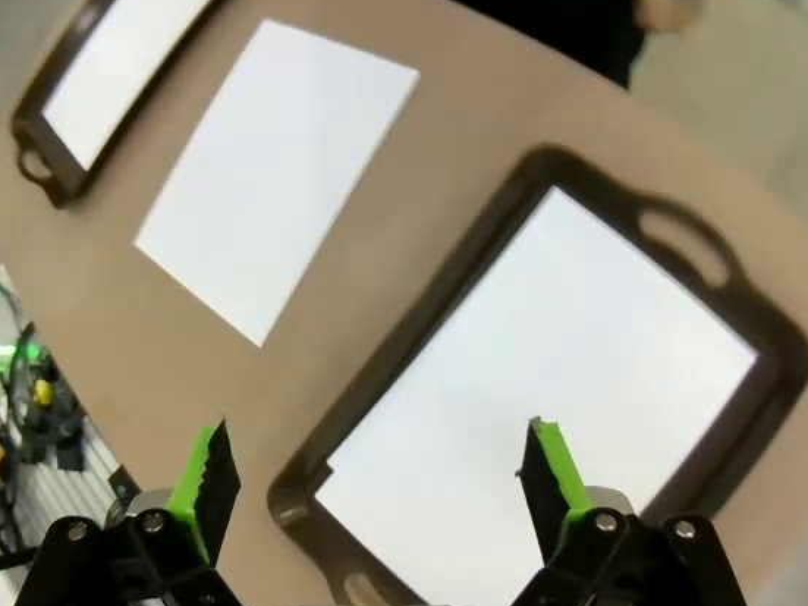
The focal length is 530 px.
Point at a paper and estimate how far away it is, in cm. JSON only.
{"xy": [291, 131], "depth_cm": 50.5}
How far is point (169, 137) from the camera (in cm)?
56.3
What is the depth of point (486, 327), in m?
0.409
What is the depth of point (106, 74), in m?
0.622
